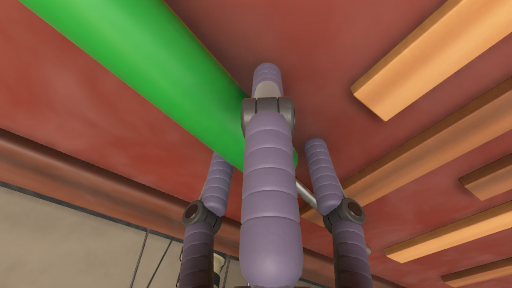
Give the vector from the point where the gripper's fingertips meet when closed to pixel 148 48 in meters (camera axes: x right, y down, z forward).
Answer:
(-0.044, -0.029, -0.053)

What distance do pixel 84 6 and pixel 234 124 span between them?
6.2cm

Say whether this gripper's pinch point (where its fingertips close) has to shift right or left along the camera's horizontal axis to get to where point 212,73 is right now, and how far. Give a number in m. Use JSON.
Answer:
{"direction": "left", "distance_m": 0.025}

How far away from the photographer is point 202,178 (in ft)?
0.578

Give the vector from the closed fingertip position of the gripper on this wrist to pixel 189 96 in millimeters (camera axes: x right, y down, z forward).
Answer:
(-33, -15, -42)

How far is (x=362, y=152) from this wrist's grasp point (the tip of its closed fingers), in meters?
0.067

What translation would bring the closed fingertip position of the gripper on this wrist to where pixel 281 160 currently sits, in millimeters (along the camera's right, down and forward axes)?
(-1, 8, -75)

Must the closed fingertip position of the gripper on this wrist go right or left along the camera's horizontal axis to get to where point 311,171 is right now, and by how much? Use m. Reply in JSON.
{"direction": "right", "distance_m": 0.024}

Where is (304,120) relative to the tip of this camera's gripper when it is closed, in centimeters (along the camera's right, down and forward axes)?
(2.1, -1.0, 0.5)

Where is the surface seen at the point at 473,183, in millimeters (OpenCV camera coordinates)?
(149, 27, 160)

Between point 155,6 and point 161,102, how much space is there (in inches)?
1.32

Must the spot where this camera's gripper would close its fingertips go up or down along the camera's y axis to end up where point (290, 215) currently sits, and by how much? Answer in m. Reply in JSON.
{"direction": "down", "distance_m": 0.019}

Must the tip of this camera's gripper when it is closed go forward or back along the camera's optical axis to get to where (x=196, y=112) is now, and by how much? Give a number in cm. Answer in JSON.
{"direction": "back", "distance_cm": 3.8}

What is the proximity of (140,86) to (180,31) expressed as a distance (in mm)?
25

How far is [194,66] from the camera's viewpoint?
0.291 feet

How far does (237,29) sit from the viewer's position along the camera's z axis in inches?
4.14

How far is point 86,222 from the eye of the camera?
5.093 ft

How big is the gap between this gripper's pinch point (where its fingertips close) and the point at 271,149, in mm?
74

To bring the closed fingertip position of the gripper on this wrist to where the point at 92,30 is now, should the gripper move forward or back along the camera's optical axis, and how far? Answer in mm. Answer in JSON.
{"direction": "back", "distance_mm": 59}

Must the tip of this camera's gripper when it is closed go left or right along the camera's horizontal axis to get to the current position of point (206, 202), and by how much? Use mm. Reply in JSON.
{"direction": "left", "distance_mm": 32}
